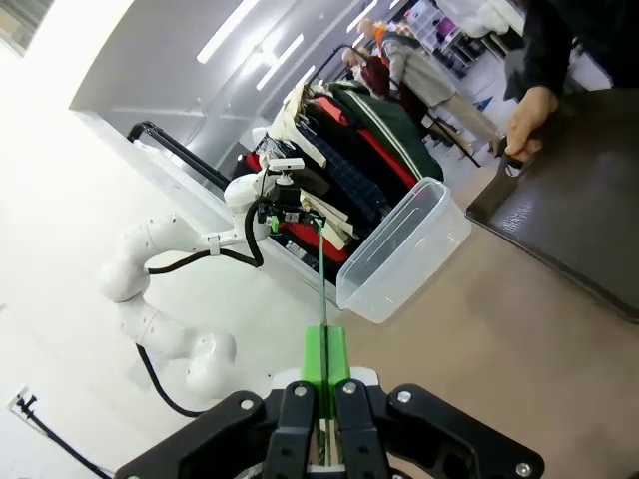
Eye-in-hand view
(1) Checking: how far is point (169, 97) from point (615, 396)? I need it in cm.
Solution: 344.3 cm
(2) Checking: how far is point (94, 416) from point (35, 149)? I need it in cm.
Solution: 208.7 cm
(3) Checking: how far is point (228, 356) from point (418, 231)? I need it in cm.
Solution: 58.2 cm
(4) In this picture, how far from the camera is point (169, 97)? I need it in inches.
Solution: 112.8 in
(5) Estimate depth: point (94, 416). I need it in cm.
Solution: 229.1 cm
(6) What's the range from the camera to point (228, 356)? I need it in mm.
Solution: 892 mm
